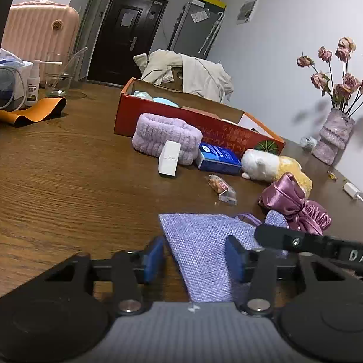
Say the depth of the red box at (176, 113). About 13.8 in
What's the camera depth reading for the wooden table at (48, 179)? About 8.4 in
Point (117, 102) vs point (335, 95): is the first one farther from the camera? (yes/no) No
